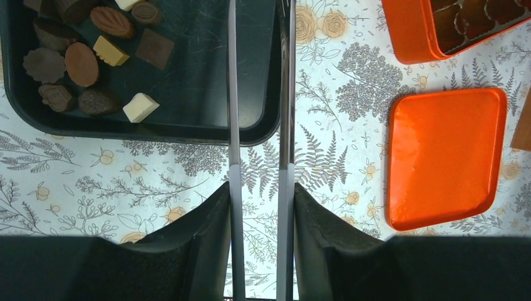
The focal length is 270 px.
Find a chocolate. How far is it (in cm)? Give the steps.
Position in the image: (155, 47)
Opposite edges: (140, 42), (169, 56)
Apparent size = √((169 − 140)² + (56 − 42)²) = 32 px
Physical size ≈ 2.7 cm
Distance = focal length × physical size ÷ apparent size = 270 × 2.7 ÷ 32 = 22.8 cm
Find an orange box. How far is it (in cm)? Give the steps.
Position in the image: (447, 125)
Opposite edges: (444, 221), (448, 91)
Apparent size = √((448 − 444)² + (221 − 91)²) = 130 px
Physical size ≈ 18.9 cm
Distance = focal length × physical size ÷ apparent size = 270 × 18.9 ÷ 130 = 39.3 cm
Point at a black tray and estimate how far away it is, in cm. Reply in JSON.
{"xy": [186, 87], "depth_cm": 27.5}
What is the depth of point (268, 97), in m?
0.29
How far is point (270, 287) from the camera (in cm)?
35.0
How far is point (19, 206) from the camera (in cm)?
26.0
